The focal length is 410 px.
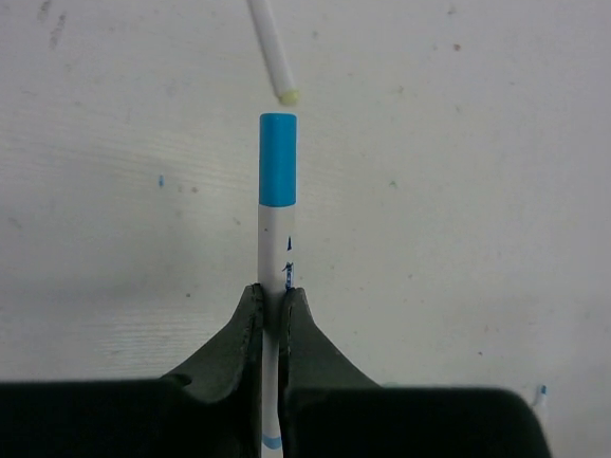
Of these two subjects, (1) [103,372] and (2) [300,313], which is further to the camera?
(1) [103,372]

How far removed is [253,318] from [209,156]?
0.145m

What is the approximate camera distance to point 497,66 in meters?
0.341

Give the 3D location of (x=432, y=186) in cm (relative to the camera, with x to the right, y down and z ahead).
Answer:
(9.7, -3.2, 31.3)

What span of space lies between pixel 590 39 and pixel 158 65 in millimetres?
421

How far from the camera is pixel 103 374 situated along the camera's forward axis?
0.696 ft

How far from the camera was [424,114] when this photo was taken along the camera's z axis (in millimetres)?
305

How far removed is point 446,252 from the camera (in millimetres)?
323

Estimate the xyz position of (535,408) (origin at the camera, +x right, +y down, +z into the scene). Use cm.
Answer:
(21.7, 17.0, 38.7)

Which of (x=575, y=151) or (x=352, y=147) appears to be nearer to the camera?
(x=352, y=147)

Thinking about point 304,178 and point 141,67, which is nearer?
point 141,67

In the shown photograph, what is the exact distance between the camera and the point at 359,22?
0.274m

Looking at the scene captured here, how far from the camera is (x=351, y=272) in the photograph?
0.281 metres

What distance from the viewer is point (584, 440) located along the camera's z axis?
16.97 inches

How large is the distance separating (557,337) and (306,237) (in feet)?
0.984

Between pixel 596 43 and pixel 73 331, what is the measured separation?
517 millimetres

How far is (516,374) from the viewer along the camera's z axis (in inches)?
14.65
